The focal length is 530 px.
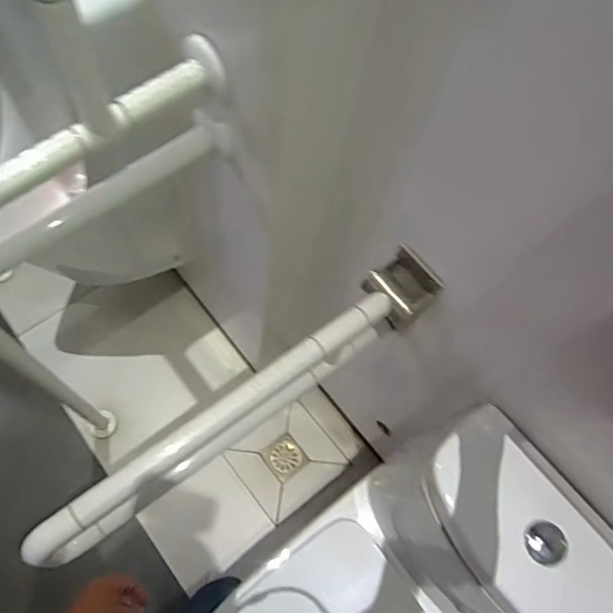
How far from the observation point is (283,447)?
143.2cm

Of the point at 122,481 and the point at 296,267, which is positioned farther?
the point at 296,267

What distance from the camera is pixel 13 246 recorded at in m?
0.633

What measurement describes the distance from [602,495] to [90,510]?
66.0cm

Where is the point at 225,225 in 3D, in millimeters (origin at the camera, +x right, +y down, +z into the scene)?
(-146, -141, 927)

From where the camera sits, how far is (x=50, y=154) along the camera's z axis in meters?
0.564

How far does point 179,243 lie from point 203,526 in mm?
724

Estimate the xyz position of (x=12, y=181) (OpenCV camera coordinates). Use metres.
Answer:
(-0.320, -0.135, 0.551)

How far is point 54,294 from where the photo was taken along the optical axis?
5.548 feet

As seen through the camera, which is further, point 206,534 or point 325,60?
point 206,534

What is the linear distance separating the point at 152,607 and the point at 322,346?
0.942 m

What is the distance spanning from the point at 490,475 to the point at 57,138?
69.2 centimetres

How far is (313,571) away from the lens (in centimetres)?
90.6

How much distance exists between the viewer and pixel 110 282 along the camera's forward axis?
139.7 centimetres

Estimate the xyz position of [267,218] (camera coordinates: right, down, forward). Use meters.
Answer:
(-0.063, -0.129, 0.792)

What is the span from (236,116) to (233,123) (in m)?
0.013

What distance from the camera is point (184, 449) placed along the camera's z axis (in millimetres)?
637

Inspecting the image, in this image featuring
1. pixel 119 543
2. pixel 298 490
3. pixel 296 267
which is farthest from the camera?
pixel 298 490

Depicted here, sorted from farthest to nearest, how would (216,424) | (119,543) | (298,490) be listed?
(298,490) > (119,543) > (216,424)

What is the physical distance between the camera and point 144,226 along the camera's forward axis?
3.998ft

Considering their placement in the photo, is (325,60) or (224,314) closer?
(325,60)

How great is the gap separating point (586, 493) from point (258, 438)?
856 millimetres

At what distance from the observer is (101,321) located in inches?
60.38
